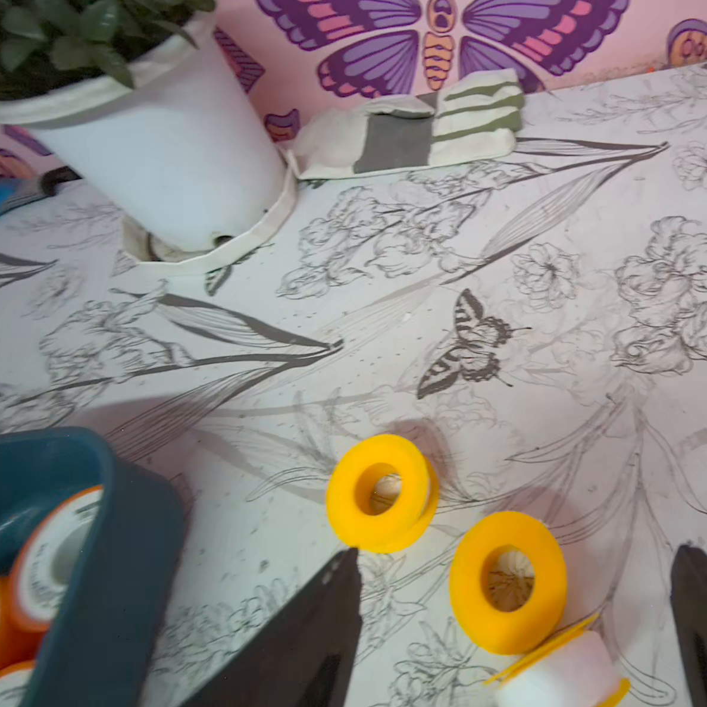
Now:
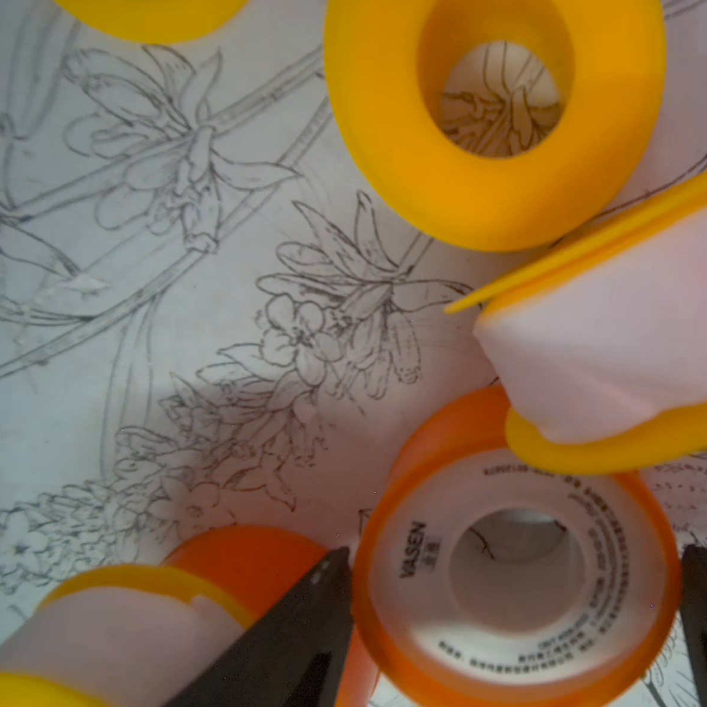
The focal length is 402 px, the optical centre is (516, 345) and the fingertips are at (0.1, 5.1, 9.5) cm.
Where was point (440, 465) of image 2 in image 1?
out of view
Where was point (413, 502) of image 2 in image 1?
out of view
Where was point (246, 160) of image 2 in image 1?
[404, 601]
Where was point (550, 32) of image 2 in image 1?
[529, 552]
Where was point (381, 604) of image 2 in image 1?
out of view
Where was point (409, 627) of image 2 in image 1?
out of view
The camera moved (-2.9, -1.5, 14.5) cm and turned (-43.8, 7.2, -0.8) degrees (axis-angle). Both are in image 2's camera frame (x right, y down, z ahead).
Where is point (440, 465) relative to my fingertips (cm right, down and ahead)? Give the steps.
Same point in image 1: out of view, so can't triangulate
Depth: about 8.2 cm
Right of the camera = (x - centre x) * depth / focal length = (440 - 516) * 8.2 / 402 = -1.6 cm
Down from the camera = (y - centre y) * depth / focal length = (465 - 345) * 8.2 / 402 = 2.4 cm
Offset = (right, down, depth) - fingertips = (-1.6, 2.4, 8.2) - (0.1, 5.1, 9.5) = (-1.7, -2.7, -1.3) cm
Between the fingers? no
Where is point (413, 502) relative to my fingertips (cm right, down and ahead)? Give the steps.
Same point in image 1: out of view, so can't triangulate
Depth: about 8.3 cm
Right of the camera: about -2.1 cm
Down from the camera: about 3.0 cm
Offset = (right, down, depth) - fingertips = (-2.1, 3.0, 8.3) - (0.1, 5.1, 9.5) = (-2.2, -2.1, -1.2) cm
Between the fingers? no
